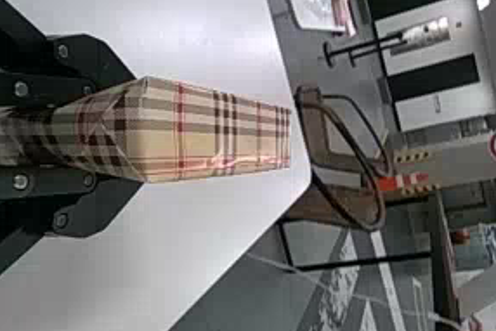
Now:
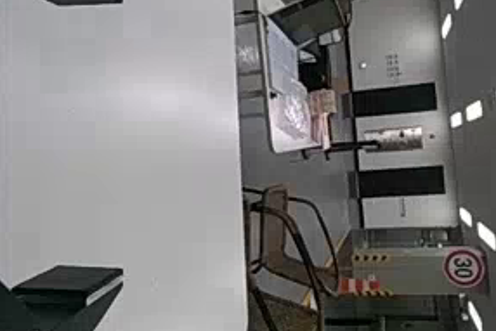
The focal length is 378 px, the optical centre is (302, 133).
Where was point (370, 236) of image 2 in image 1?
[408, 139]
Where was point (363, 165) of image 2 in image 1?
[390, 69]
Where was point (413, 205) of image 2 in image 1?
[448, 99]
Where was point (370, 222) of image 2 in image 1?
[406, 124]
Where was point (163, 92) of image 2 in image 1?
out of view
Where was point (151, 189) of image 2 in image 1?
out of view
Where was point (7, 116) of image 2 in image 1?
out of view
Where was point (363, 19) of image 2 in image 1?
out of view
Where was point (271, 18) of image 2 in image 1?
out of view
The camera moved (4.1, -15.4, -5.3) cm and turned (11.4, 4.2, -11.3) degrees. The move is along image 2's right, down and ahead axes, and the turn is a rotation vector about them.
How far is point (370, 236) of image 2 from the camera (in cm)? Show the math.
Same point in image 1: (408, 139)
Lens distortion: small
With the camera's turn undone = (408, 139) rotated by (-11.4, -4.2, 11.3) degrees = (371, 233)
Shift in y = 233 - 236 = -3 px, too small to triangulate
Estimated depth ≈ 1036.1 cm
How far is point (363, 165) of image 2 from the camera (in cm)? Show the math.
Same point in image 1: (390, 69)
Lens distortion: small
With the camera's turn undone = (390, 69) rotated by (-11.4, -4.2, 11.3) degrees = (364, 160)
Shift in y = 160 - 165 = -5 px, too small to triangulate
Estimated depth ≈ 1024.9 cm
